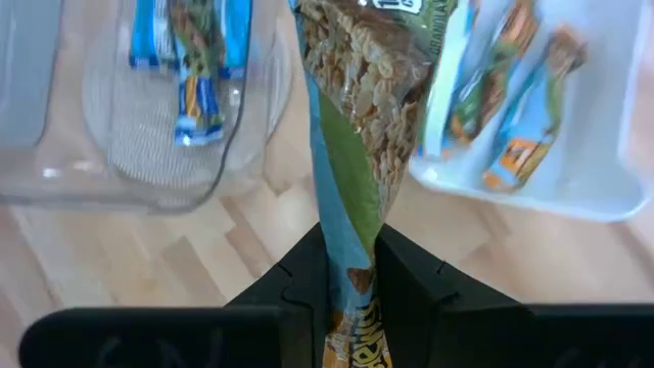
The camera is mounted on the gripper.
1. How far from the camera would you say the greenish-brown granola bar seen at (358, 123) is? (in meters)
Around 0.072 m.
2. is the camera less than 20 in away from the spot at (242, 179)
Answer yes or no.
yes
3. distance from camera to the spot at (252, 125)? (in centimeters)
Maybe 28.6 cm.
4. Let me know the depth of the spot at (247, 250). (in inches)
11.4 in.
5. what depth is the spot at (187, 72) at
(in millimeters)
Roughly 265 mm.
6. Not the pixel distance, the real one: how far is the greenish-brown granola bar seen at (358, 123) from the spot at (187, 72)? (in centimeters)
23.8 cm
